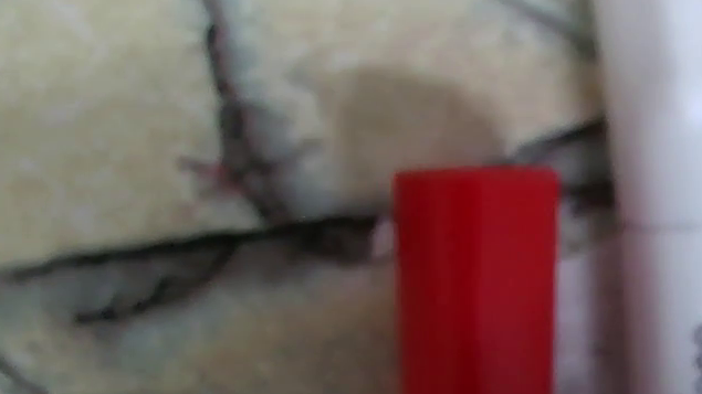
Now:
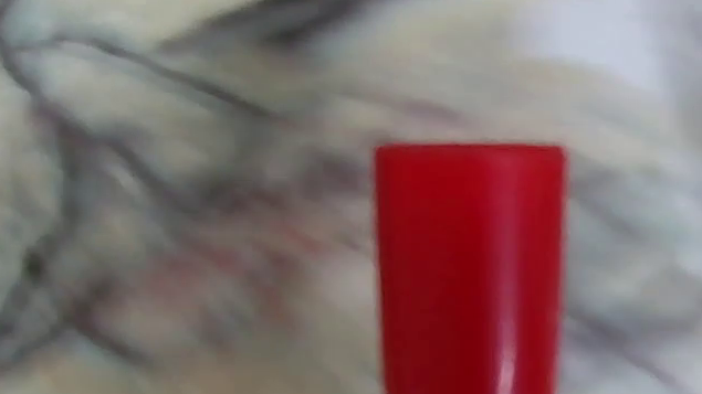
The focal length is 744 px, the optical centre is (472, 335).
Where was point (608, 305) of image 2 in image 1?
out of view
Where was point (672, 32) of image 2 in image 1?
[598, 364]
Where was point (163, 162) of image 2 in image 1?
out of view
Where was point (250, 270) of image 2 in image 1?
out of view
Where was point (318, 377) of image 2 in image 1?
out of view
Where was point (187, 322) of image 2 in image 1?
out of view
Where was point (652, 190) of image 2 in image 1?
out of view
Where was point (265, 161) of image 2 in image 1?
out of view
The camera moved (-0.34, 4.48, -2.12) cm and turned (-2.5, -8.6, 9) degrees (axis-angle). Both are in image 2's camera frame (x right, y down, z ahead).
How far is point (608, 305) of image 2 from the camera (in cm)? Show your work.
In image 1: out of view, so can't triangulate
Estimated depth ≈ 11.6 cm
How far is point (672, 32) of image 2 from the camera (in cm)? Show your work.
In image 1: (598, 364)
Lens distortion: too large to triangulate
Estimated depth ≈ 10.8 cm
